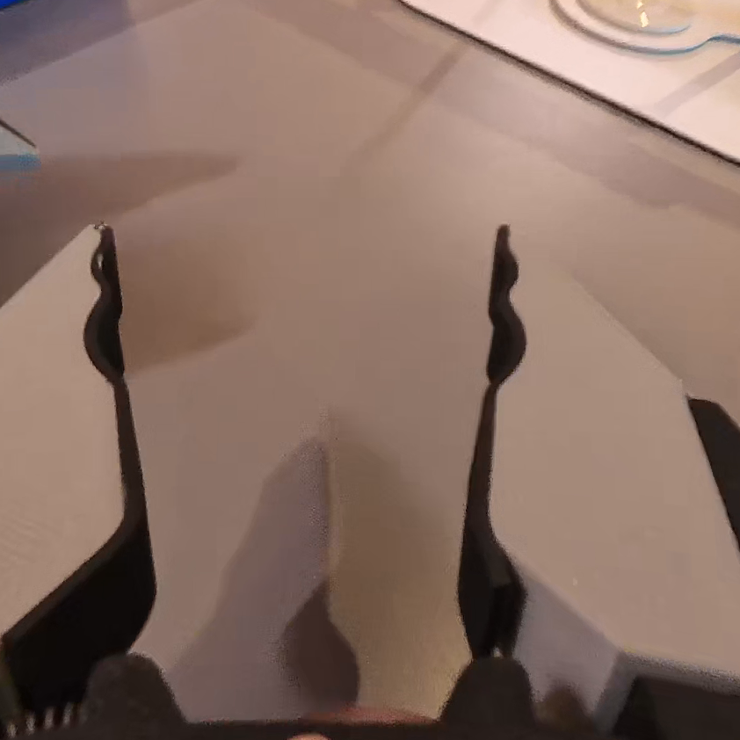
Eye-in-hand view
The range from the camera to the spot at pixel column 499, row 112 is 13 inches.
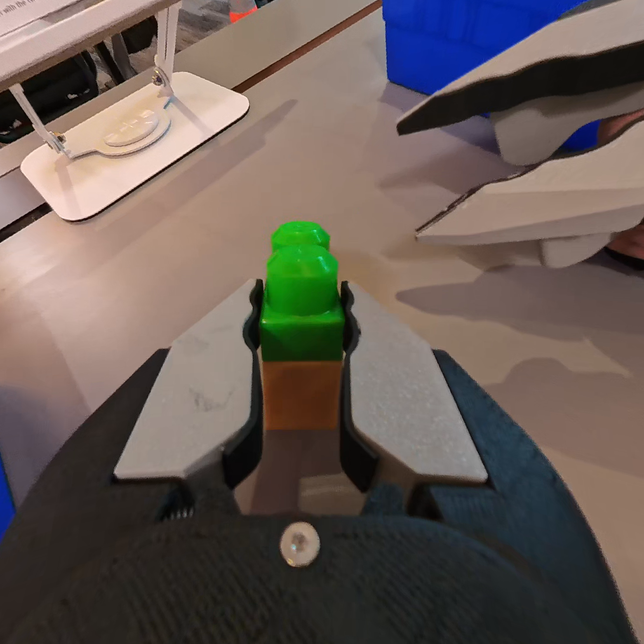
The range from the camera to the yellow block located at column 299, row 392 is 5 inches.
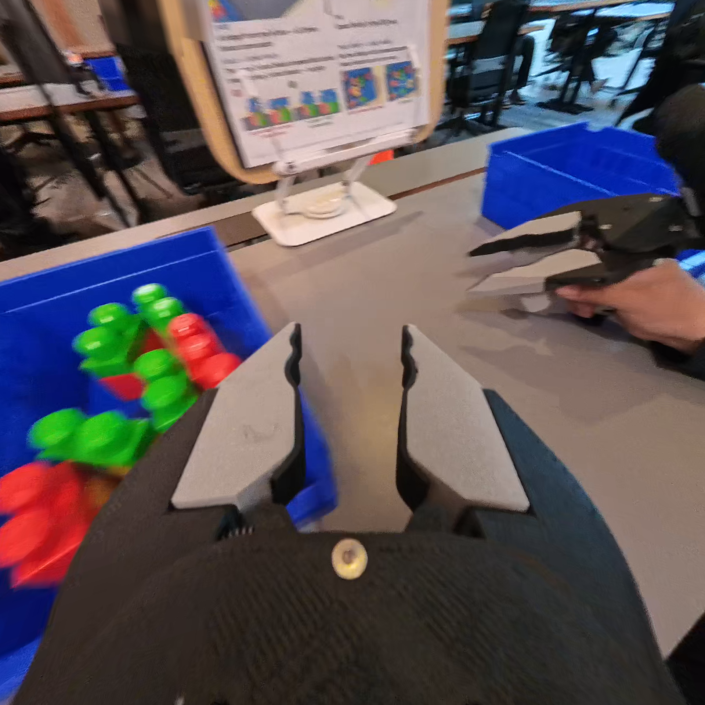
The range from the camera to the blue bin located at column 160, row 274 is 13 inches.
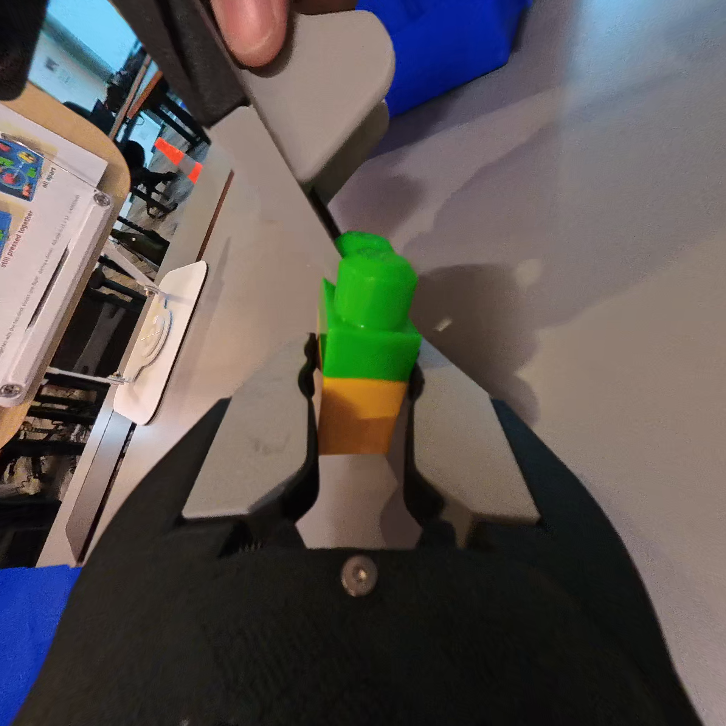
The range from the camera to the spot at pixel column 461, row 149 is 8 inches.
